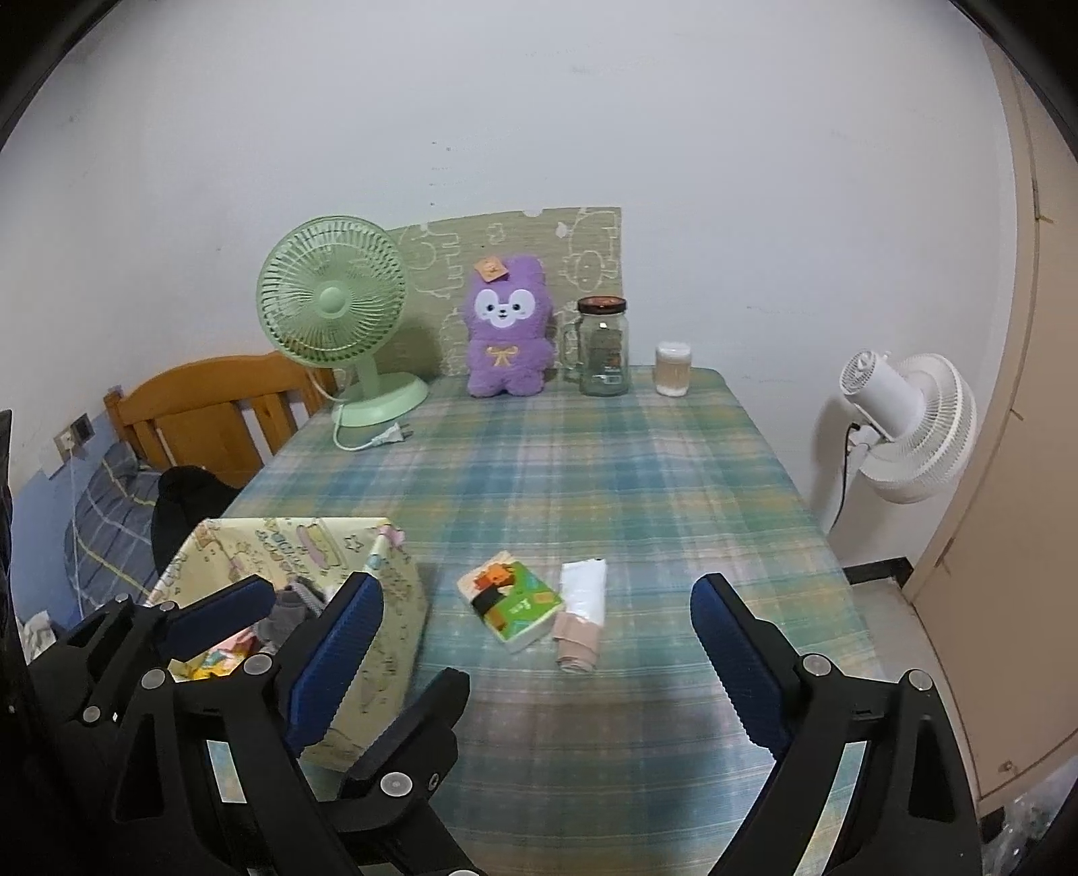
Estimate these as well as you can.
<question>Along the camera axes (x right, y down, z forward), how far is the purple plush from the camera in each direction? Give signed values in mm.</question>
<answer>(-42, -219, 584)</answer>
